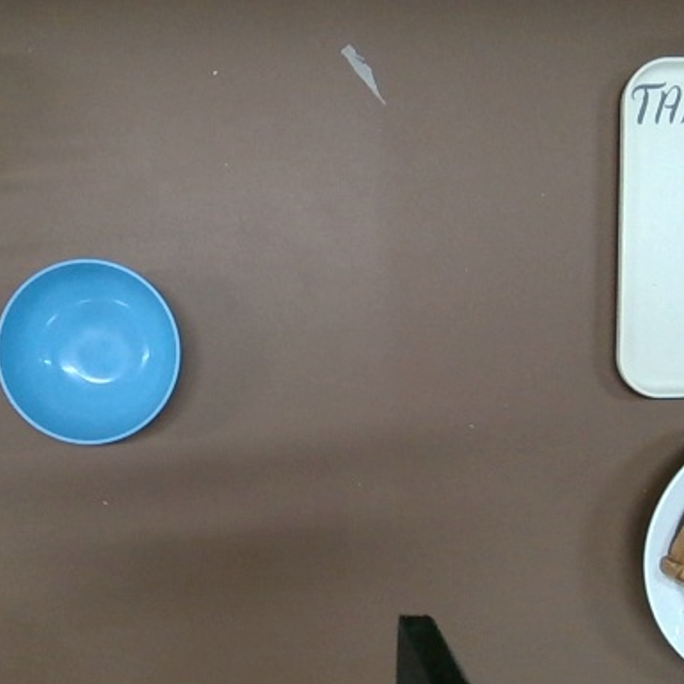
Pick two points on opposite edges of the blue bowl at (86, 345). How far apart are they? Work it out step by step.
Real span ≈ 13.5 cm
Edges: (87, 260), (87, 443)
Apparent span = 443 - 260 = 183 px
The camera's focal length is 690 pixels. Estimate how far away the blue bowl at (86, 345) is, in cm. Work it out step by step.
Distance from the camera = focal length · real span / apparent span = 690 · 13.5 / 183 = 50.9 cm
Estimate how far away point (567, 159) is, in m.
0.540
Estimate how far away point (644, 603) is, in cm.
56.3
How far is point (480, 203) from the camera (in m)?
0.542
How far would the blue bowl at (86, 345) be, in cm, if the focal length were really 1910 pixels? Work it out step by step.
Distance from the camera = focal length · real span / apparent span = 1910 · 13.5 / 183 = 140.9 cm
